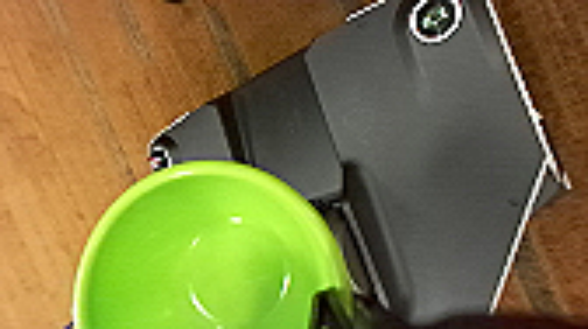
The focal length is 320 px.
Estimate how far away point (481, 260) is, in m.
0.379
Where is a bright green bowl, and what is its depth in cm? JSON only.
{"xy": [211, 250], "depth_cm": 16.1}
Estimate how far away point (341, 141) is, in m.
0.448
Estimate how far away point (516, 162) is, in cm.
35.4
